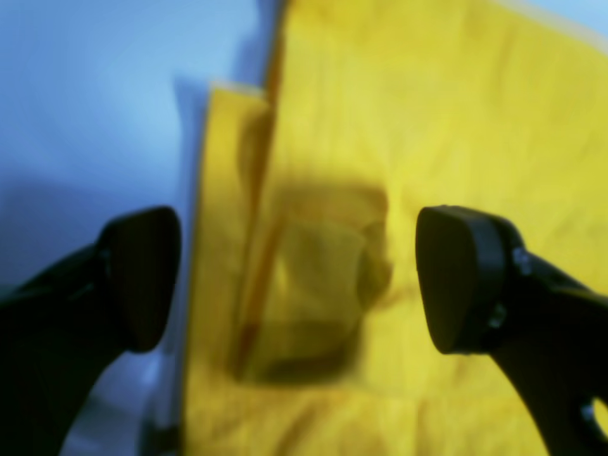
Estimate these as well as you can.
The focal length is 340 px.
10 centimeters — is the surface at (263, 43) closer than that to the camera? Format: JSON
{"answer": false}
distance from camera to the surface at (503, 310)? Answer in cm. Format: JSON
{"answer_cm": 7.2}
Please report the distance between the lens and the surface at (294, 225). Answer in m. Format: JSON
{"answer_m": 0.135}
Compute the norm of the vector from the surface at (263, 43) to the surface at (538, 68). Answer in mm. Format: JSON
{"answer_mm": 130}
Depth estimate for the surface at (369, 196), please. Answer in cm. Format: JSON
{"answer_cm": 14.3}
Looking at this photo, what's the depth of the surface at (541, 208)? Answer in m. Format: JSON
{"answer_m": 0.161}
